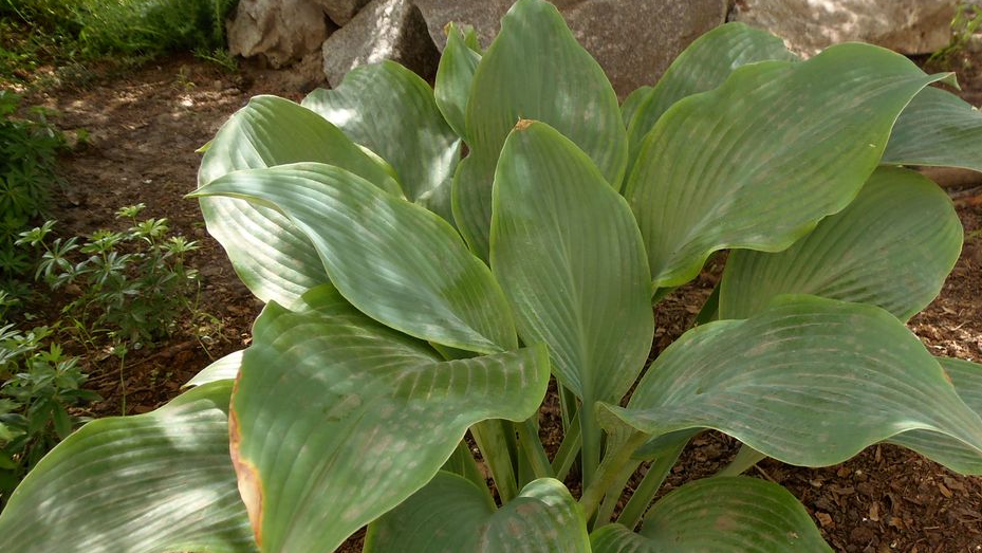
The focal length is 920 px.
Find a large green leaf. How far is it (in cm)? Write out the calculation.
Location: (806, 383)
Edges: (608, 409), (981, 421)
Size in pixels = sqrt((981 - 608)^2 + (421 - 409)^2) = 373 px
True size ≈ 22.9 cm
Distance from the camera = focal length * true size / size in pixels = 920 * 22.9 / 373 = 56.5 cm
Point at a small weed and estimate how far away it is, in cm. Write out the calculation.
Location: (118, 278)
Edges: (19, 240), (190, 293)
Size in pixels = sqrt((190 - 19)^2 + (293 - 240)^2) = 179 px
True size ≈ 19.5 cm
Distance from the camera = focal length * true size / size in pixels = 920 * 19.5 / 179 = 100.2 cm
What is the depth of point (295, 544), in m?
0.483
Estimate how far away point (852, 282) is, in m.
0.718
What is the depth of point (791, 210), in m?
0.665
